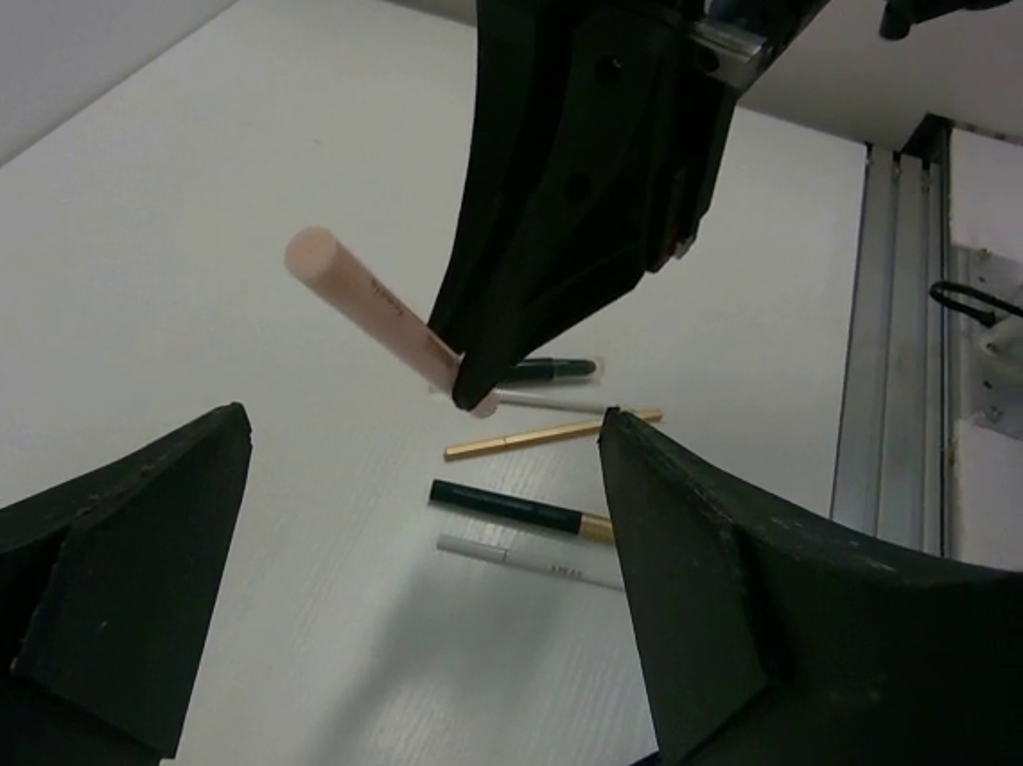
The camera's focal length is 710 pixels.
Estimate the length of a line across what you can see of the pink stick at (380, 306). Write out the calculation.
Physical size ≈ 1.2 cm
Edge pixels: (360, 328), (392, 294)
Size in the image = sqrt((392 - 360)^2 + (328 - 294)^2) = 47 px
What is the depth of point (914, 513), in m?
0.46
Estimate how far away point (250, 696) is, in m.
0.36
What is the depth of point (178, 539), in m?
0.11
